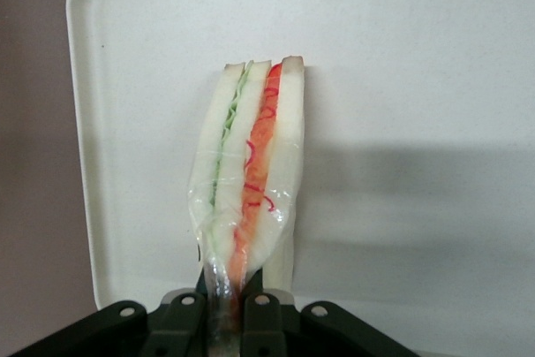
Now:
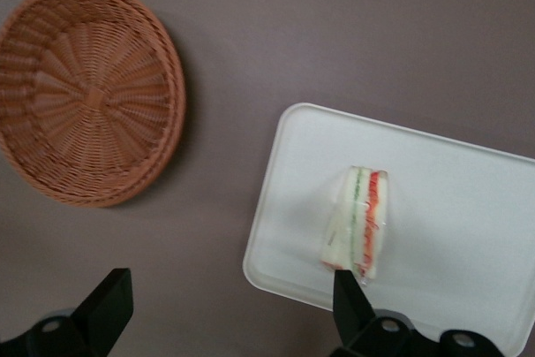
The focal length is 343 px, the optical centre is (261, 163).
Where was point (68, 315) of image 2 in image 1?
on the gripper
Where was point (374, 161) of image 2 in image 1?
[277, 42]
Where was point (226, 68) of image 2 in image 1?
out of view
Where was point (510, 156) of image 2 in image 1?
out of view
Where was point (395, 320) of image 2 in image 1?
on the gripper
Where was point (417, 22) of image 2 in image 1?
out of view
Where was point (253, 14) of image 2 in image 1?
out of view
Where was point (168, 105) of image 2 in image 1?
out of view
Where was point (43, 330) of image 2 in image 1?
on the gripper
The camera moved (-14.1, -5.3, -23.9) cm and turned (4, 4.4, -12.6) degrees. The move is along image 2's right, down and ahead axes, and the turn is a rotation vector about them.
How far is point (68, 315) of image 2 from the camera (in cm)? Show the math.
Match in image 1: it moves with the camera, so can't triangulate
Depth by eye: about 11.1 cm
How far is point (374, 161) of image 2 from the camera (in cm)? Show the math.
Match in image 1: (277, 42)
Lens distortion: small
Without the rotation = (277, 42) rotated by (-4, -4.4, 12.6) degrees = (274, 72)
Parallax in x = 274 - 374 = -100 px
Pixels from centre = 274 - 261 = 13 px
Depth = (focal length * move right - pixels from centre * move ahead) / parallax = (343 * (-14.1) - 13 * (-23.9)) / (-100) = (-4836.3 - (-310.7)) / (-100) = -4525.6 / (-100) = 45.3 cm
